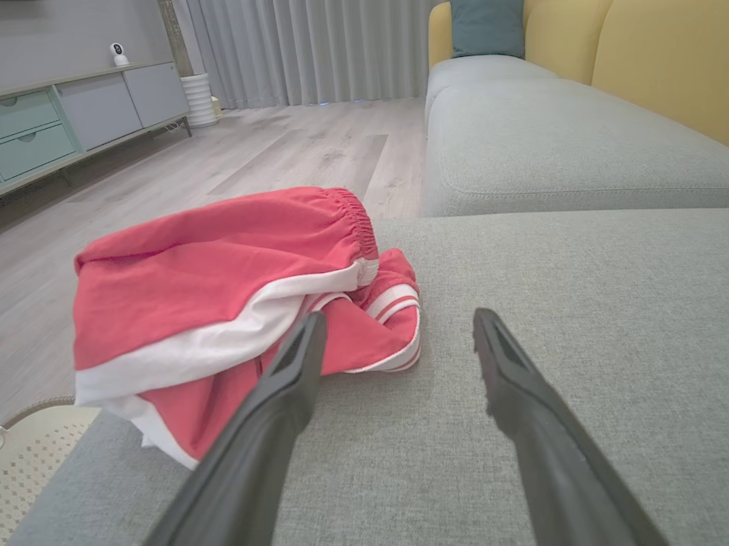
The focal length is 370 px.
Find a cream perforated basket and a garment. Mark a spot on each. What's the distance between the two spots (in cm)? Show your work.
Cream perforated basket: pixel (1, 487), depth ≈ 48.0 cm
Garment: pixel (200, 283), depth ≈ 19.5 cm
Difference in the image plane ≈ 52.9 cm
Depth difference = 48.0 - 19.5 = 28.5 cm
Straight-line distance = √(difference in the image plane² + depth difference²) = √(52.9² + 28.5²) = 60.1 cm
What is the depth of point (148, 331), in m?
0.169
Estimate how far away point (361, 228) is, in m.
0.232
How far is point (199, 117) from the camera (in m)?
2.867
